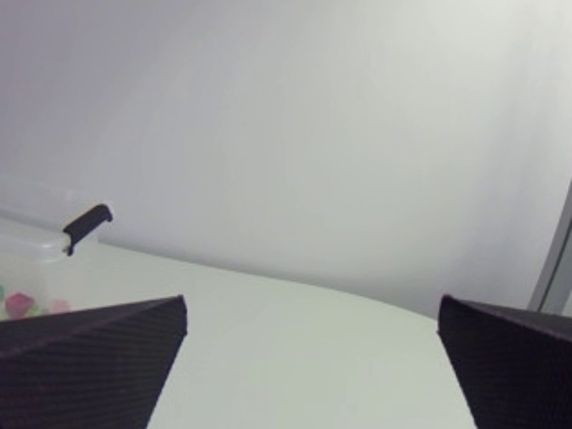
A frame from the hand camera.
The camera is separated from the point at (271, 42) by 71.4 cm.
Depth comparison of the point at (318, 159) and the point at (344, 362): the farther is the point at (318, 159).
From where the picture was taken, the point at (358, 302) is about 78.1 cm away.
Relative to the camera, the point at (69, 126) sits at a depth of 73.1 cm.
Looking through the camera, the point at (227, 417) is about 41.8 cm away.
